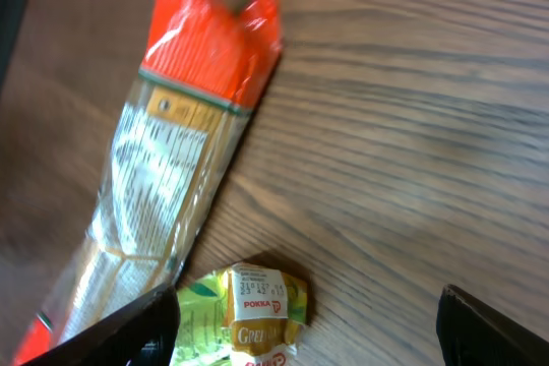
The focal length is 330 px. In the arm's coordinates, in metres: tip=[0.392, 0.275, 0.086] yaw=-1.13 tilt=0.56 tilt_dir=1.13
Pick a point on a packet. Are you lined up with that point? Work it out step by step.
Packet: pixel (215, 47)
Going straight down, the gripper lands at: (370, 244)
Gap right in the picture ~ -0.068 m
Gap up in the picture ~ 0.100 m
Picture right, in the arm's axes = (cos(yaw), sin(yaw)) = (cos(-1.13), sin(-1.13)) = (0.427, -0.904)
Picture up, in the arm's axes = (-sin(yaw), cos(yaw)) = (0.904, 0.427)
Move = gap right * picture right + gap up * picture up = -0.068 * (0.427, -0.904) + 0.100 * (0.904, 0.427) = (0.061, 0.104) m
Goal = tip + move = (0.392, 0.275) + (0.061, 0.104) = (0.453, 0.379) m
Length of the move = sqrt(0.061**2 + 0.104**2) = 0.121 m
Lined up (within 0.02 m)? 0.121 >= 0.02, so no
